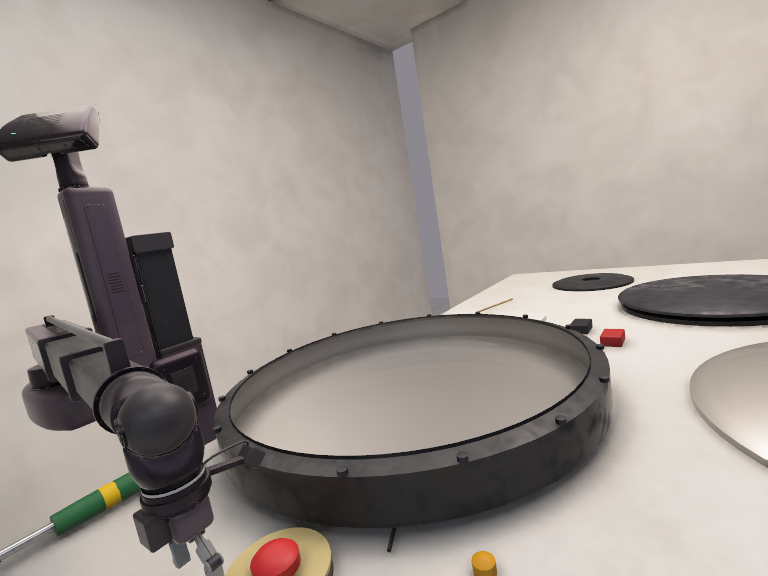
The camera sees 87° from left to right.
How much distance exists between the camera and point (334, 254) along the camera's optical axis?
139.43 inches

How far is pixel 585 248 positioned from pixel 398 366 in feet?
9.380

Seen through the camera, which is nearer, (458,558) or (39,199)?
(458,558)

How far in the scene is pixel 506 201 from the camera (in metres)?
3.727

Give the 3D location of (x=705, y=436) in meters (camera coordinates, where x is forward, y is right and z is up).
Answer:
(0.652, 0.522, -0.241)

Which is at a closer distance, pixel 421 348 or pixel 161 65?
pixel 421 348

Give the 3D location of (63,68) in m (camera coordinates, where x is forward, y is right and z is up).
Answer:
(2.054, -1.637, 1.121)

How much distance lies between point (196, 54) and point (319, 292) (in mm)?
1863

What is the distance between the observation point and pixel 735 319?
1087 mm

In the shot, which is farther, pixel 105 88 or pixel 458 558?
pixel 105 88

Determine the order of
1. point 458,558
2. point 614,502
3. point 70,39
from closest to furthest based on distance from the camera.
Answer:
1. point 458,558
2. point 614,502
3. point 70,39

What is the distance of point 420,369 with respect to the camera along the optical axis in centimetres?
111.3

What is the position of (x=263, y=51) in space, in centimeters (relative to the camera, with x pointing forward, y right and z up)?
(302.9, -90.8, 178.2)

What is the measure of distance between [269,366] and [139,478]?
74.3 centimetres

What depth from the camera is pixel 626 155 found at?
3101 mm

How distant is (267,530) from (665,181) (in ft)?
11.459

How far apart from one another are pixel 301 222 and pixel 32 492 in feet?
7.388

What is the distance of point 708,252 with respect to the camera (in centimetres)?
293.4

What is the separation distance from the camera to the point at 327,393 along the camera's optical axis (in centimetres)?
105.3

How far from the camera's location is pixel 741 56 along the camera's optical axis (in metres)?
2.615

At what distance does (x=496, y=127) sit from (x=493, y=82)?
0.381 m

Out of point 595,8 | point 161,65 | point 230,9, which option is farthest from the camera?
point 595,8

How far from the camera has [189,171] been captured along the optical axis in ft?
8.361
